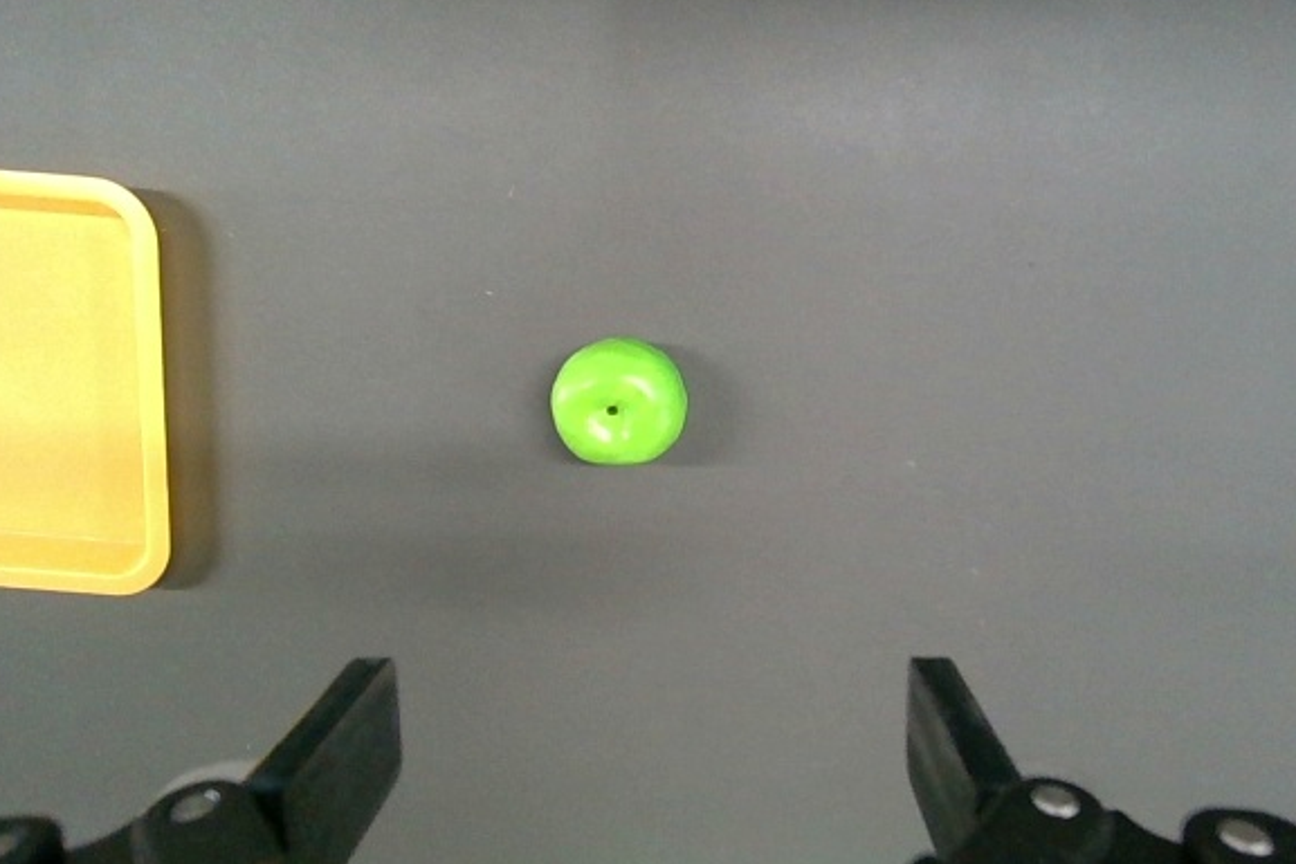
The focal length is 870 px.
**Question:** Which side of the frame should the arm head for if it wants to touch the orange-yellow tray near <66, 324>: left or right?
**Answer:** left

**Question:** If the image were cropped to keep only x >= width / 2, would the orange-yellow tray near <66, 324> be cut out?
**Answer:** yes

